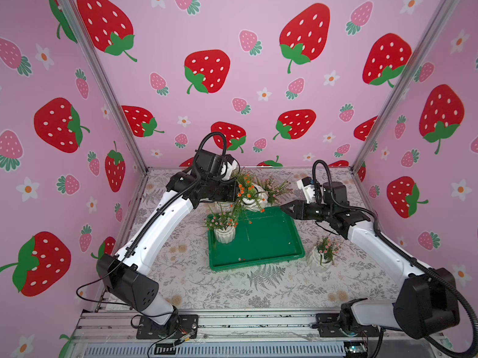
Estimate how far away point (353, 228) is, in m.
0.578
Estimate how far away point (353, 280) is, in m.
0.859
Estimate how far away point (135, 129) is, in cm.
107.4
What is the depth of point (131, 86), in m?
0.918
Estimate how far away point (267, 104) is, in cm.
98.7
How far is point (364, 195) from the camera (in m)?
1.177
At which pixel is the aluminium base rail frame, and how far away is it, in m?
(298, 327), 0.764 m
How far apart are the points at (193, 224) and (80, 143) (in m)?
0.531
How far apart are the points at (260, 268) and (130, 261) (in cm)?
57.6
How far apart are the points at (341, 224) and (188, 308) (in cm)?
59.7
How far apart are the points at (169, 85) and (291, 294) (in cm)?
96.2
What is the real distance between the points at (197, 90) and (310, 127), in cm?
55.8
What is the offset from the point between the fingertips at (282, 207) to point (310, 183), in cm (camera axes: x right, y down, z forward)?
8.1, -8.6, -6.5
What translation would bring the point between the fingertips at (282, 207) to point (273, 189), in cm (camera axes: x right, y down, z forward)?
-1.1, -6.5, 14.1
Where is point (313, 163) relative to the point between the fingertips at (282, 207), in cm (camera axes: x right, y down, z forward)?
7.2, -14.6, -12.0
